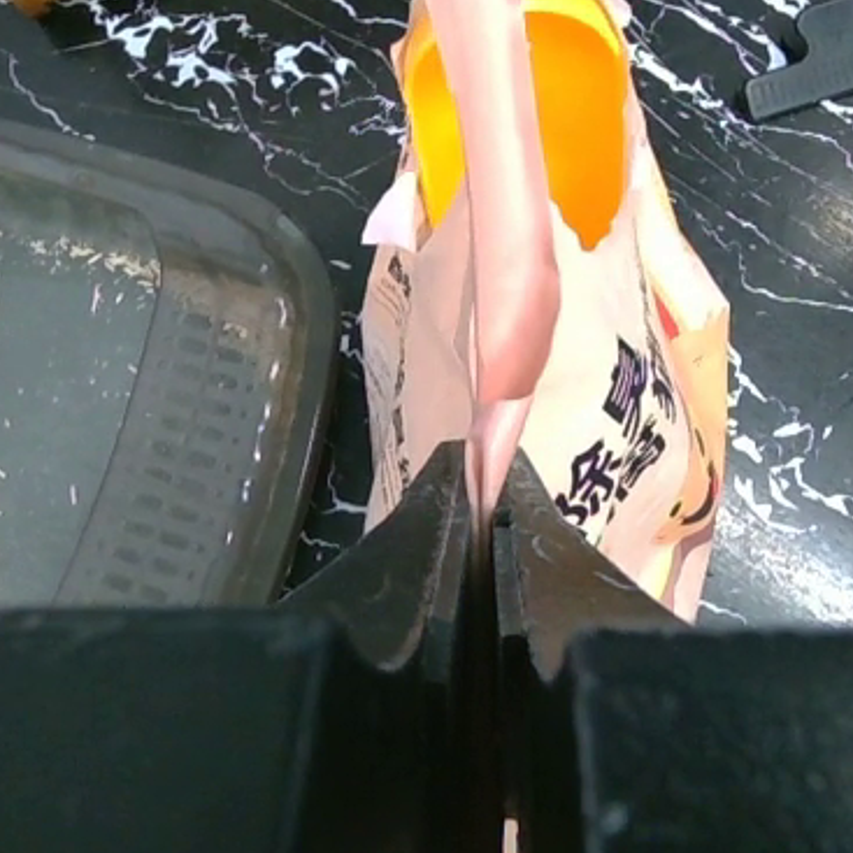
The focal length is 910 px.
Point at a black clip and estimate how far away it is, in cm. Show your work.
Pixel: (837, 54)
Edge pixels: (821, 5), (848, 94)
Apparent size = √((848 - 821)² + (94 - 5)²) = 93 px
Actual size ≈ 4.4 cm
Distance from the camera = focal length · actual size / apparent size = 910 · 4.4 / 93 = 43.1 cm
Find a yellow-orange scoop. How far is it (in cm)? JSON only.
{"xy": [577, 54], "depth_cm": 22.4}
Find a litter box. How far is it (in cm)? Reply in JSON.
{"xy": [180, 454], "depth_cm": 33.4}
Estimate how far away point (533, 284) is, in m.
0.117
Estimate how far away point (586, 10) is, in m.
0.220
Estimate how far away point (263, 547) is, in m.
0.329
